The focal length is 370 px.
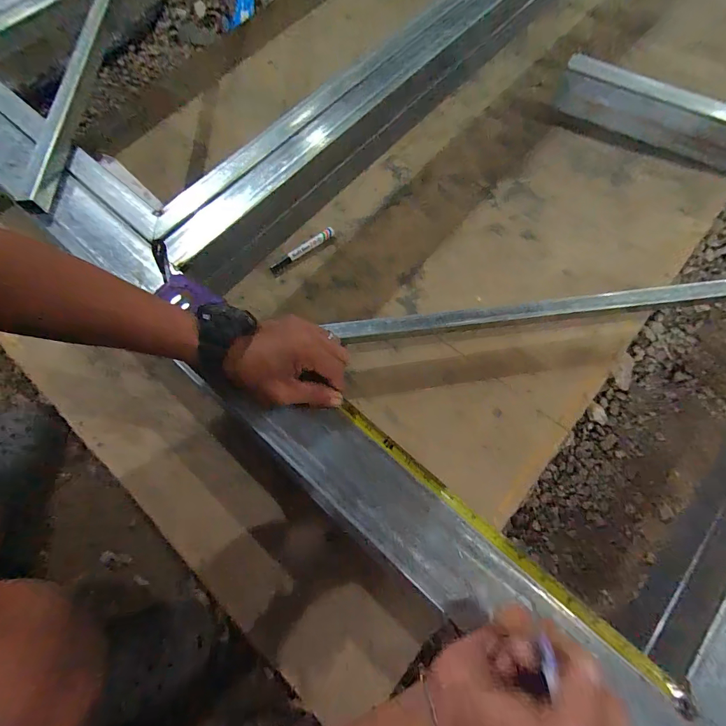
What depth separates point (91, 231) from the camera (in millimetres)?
509

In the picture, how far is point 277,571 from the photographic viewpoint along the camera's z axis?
0.502 m

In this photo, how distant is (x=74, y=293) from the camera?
32.2cm

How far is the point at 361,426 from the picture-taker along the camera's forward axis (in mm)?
386

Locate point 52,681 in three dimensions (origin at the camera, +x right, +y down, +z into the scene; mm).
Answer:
(-156, 160, 188)

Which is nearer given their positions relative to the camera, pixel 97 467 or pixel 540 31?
pixel 97 467

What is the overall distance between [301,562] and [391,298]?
1.397 ft

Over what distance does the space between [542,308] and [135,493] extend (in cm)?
65.9

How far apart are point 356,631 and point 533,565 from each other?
0.852 feet

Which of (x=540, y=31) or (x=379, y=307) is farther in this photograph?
(x=540, y=31)

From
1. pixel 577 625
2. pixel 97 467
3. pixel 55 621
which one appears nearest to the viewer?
pixel 55 621

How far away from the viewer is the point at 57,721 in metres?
0.184

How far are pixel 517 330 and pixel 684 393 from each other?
0.282 metres

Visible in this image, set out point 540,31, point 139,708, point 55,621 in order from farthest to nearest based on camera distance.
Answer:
1. point 540,31
2. point 139,708
3. point 55,621

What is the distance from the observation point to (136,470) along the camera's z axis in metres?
0.574

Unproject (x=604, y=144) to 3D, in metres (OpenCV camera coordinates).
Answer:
(0.476, -0.432, 0.738)

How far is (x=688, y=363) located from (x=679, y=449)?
146mm

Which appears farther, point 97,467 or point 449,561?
point 97,467

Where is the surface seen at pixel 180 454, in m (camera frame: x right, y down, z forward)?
(-0.282, 0.141, 0.577)

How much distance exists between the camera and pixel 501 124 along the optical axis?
0.771 meters

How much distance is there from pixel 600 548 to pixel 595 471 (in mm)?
104

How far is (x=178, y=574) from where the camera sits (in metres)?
0.539

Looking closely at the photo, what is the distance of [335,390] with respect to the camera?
0.385 meters
